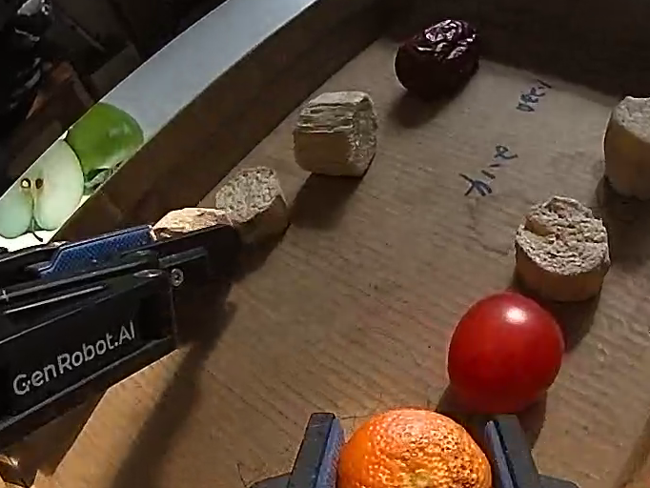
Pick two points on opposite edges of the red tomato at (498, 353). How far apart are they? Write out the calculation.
Actual size ≈ 3.0 cm
Opposite edges: (447, 353), (565, 353)
Size in the image = 565 - 447 = 118 px
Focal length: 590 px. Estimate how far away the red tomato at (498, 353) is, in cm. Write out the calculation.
Depth = focal length * actual size / size in the image = 590 * 3.0 / 118 = 15.0 cm
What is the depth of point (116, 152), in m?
0.258
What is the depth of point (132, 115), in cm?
26.3
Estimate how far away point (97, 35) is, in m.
1.608
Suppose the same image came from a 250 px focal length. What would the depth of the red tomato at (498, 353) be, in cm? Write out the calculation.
Depth = focal length * actual size / size in the image = 250 * 3.0 / 118 = 6.4 cm
